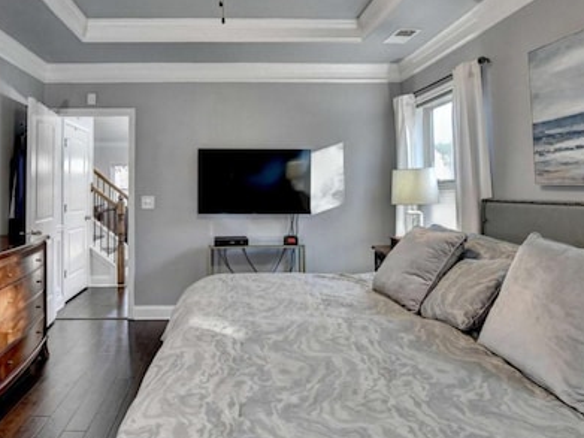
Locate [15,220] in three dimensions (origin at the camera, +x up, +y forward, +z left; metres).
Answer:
(-0.02, 3.12, 2.34)

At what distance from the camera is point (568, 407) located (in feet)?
4.30

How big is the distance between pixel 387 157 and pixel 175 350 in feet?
11.3

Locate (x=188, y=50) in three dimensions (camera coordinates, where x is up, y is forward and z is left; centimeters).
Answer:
(152, 350, 94)

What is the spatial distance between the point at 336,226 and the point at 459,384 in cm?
302

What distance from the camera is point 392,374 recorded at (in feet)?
4.55

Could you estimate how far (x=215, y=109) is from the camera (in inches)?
160

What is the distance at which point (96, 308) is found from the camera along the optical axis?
4323 mm

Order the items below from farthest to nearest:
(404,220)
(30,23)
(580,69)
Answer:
(404,220), (30,23), (580,69)

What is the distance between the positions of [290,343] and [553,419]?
77 centimetres

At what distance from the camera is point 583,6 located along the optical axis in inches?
90.1

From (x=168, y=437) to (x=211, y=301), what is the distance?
1153 millimetres

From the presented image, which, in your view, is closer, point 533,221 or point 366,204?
point 533,221

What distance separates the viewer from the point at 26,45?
125 inches

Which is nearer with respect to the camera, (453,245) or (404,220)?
(453,245)

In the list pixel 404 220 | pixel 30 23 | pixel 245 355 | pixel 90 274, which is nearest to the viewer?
pixel 245 355

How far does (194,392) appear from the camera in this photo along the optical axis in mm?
1147

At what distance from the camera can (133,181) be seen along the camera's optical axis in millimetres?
3927

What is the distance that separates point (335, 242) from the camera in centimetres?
436

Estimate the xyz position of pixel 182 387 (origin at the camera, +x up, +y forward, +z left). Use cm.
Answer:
(-48, 117, 32)

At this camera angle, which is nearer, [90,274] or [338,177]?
[338,177]

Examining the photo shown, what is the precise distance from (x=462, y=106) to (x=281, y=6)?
1.53 meters

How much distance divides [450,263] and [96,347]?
8.99ft
